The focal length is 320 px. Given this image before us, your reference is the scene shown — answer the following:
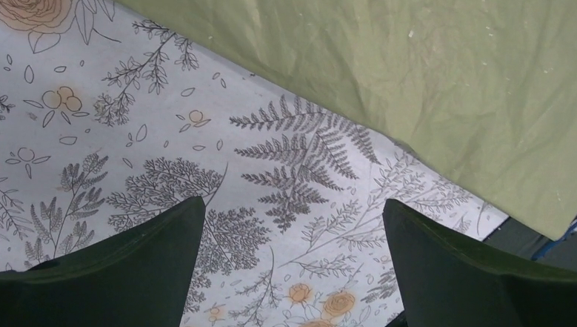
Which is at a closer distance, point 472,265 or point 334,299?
point 472,265

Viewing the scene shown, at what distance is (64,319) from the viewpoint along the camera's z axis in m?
0.062

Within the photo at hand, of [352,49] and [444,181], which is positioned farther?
[444,181]

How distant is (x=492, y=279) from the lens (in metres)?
0.065

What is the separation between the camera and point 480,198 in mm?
234

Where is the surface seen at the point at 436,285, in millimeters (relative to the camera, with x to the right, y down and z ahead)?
(44, 36, 92)

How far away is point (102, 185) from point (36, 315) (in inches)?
6.05

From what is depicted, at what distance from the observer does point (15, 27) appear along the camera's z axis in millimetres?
153

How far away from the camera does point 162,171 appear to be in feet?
0.639

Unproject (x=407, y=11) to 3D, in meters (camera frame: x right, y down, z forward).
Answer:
(0.066, -0.084, 0.173)

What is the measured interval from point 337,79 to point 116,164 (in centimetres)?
13.8

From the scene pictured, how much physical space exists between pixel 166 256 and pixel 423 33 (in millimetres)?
174

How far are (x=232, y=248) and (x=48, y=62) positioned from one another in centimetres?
15.1

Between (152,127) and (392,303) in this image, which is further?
(392,303)

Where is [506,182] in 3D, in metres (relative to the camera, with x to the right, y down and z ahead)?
(0.163, 0.014, 0.231)

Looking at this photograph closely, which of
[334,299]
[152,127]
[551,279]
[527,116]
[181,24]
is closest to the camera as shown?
[551,279]

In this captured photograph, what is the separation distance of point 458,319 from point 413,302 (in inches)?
1.27

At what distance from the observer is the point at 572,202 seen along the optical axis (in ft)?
0.804

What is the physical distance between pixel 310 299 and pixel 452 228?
12.9 cm

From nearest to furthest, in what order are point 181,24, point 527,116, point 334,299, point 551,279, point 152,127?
point 551,279, point 181,24, point 152,127, point 527,116, point 334,299

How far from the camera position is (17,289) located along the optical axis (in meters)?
0.052

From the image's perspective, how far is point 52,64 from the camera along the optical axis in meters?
0.162

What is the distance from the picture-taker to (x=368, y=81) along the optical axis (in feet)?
0.614
